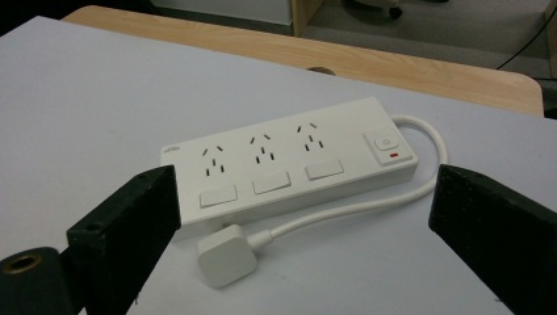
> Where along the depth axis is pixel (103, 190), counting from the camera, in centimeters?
It's 27.3 cm away.
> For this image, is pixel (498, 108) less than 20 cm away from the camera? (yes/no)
No
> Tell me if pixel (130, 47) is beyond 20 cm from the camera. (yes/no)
Yes
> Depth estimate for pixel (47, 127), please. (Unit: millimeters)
It's 338 mm away.
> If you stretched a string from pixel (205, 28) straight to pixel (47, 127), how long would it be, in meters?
~0.286 m
